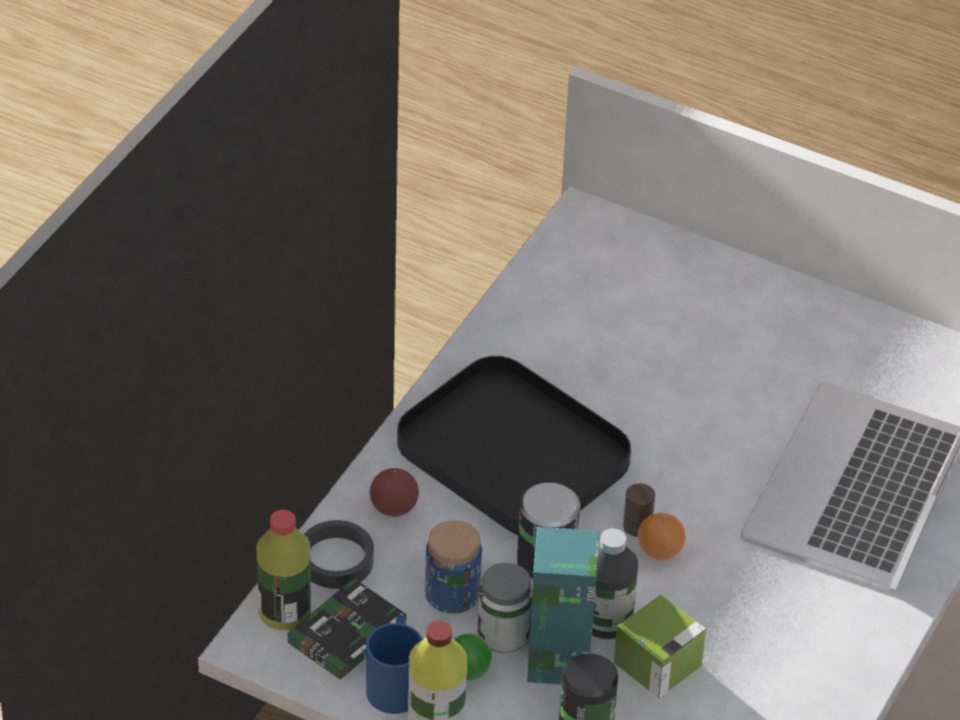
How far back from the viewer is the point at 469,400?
4.230 metres

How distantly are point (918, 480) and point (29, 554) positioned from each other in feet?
3.727

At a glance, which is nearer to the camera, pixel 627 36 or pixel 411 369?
pixel 411 369

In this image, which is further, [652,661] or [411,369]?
[411,369]

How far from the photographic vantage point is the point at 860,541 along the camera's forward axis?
13.321ft

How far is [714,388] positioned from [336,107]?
659 millimetres

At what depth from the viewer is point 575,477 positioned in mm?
4138

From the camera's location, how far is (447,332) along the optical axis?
562.8 cm

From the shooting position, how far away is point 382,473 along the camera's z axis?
13.334 ft

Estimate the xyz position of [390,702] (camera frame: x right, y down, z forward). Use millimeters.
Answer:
(-107, 408, 3843)

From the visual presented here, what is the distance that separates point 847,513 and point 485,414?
19.31 inches

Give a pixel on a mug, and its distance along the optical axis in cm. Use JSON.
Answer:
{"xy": [390, 665], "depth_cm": 379.9}

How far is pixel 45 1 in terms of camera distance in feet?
20.491

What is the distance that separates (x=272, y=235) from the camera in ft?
14.407

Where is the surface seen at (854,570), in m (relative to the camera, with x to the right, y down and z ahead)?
(0.468, 0.263, 4.027)

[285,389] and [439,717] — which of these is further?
[285,389]

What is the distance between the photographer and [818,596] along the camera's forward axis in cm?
401.0

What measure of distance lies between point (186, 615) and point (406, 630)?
827 mm
